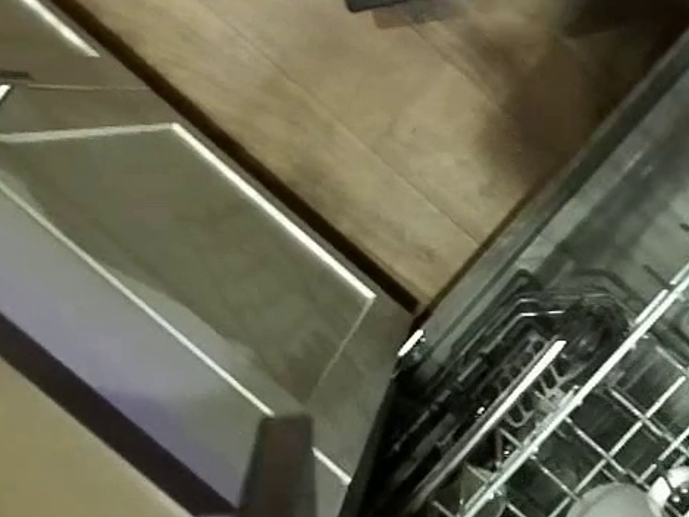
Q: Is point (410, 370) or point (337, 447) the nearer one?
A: point (337, 447)
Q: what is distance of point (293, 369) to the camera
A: 87.8 cm
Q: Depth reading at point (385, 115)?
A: 147.9 cm
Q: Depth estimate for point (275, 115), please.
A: 149.6 cm
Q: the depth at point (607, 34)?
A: 142.7 cm
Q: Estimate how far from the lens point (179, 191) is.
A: 112.5 cm
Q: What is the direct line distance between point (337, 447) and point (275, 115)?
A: 78.3 cm
